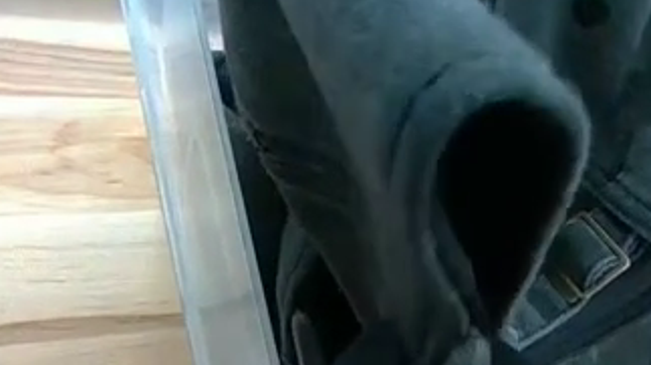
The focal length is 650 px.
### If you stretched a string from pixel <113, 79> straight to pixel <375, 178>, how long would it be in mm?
approx. 197 mm

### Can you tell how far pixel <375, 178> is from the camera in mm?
approx. 88 mm

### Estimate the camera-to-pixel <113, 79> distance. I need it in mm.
approx. 261 mm

